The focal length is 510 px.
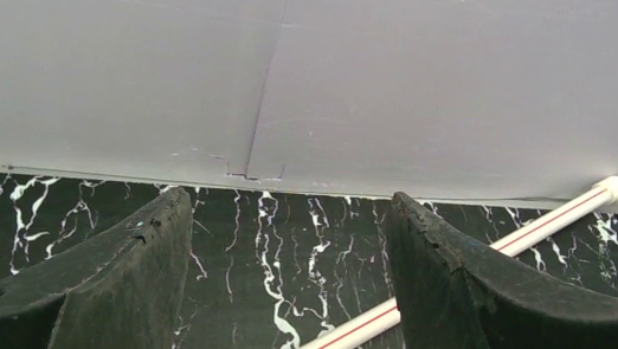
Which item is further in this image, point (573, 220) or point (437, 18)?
point (573, 220)

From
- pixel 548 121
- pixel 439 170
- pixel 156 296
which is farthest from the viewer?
pixel 439 170

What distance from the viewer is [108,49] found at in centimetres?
47.8

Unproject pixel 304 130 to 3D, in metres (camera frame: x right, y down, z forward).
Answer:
(-0.005, -0.051, 0.587)

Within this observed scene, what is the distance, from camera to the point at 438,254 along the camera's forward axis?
0.319 ft

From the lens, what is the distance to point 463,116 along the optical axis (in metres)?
0.597

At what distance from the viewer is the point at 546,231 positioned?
26.05 inches

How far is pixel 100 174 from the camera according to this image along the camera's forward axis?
1.974ft

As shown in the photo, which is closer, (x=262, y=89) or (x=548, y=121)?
(x=262, y=89)

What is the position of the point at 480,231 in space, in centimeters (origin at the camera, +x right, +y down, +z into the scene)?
(22.1, 7.3, 67.2)

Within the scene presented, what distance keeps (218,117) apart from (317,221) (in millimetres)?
175

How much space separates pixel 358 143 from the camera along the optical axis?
613 mm

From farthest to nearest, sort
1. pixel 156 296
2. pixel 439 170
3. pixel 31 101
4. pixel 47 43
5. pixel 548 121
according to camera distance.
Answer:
pixel 439 170, pixel 548 121, pixel 31 101, pixel 47 43, pixel 156 296

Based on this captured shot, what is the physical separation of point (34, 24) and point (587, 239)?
706 mm

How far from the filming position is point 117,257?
9.3 centimetres

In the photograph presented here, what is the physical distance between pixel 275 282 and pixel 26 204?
28.6cm

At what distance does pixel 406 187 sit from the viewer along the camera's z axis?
2.268 ft

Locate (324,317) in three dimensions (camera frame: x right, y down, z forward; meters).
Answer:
(0.017, 0.150, 0.548)

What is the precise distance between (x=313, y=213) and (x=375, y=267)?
0.099m

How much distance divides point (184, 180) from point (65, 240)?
0.493ft

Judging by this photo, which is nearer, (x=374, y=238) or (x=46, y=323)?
(x=46, y=323)

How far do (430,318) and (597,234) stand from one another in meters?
0.707

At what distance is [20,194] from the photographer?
1.842 feet
